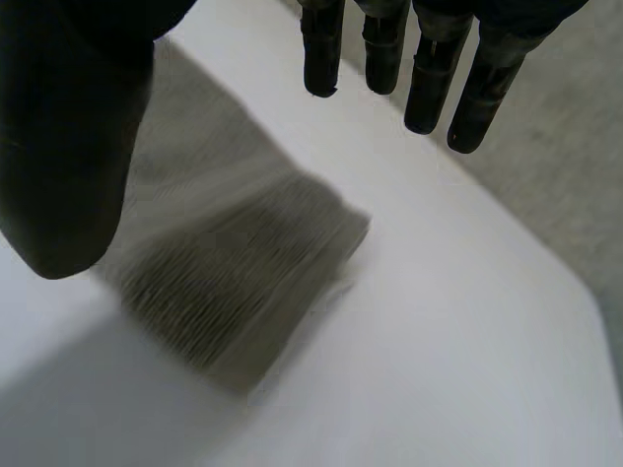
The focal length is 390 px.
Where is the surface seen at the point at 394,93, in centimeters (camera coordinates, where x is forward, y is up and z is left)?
(61.7, 22.4, -13.3)

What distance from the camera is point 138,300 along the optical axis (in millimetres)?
188

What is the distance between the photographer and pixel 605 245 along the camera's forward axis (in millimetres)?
568

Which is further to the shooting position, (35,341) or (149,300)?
(149,300)

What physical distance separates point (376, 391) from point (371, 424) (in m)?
0.021

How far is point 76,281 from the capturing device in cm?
17.5

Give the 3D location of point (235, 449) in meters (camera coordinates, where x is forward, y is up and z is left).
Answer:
(0.171, -0.095, 0.034)

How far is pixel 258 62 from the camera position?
1.488ft

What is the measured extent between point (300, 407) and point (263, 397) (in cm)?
2.1

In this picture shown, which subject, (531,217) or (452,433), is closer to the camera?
(452,433)

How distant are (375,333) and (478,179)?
43.8cm

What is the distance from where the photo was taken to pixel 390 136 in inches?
20.91

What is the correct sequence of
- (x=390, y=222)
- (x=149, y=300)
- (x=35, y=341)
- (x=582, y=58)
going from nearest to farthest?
(x=35, y=341) < (x=149, y=300) < (x=390, y=222) < (x=582, y=58)

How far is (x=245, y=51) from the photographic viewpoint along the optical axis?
1.487 ft

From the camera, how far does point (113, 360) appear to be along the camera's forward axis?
0.164m

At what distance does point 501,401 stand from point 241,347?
219 mm

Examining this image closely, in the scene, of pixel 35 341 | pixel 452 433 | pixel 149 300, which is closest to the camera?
pixel 35 341

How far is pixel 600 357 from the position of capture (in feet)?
1.542

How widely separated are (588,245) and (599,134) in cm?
16.5

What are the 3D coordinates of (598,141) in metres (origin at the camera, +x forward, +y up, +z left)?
(0.522, 0.124, -0.388)

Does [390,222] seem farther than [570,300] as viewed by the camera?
No

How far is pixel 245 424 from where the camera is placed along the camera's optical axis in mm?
181

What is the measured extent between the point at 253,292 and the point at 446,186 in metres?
0.384
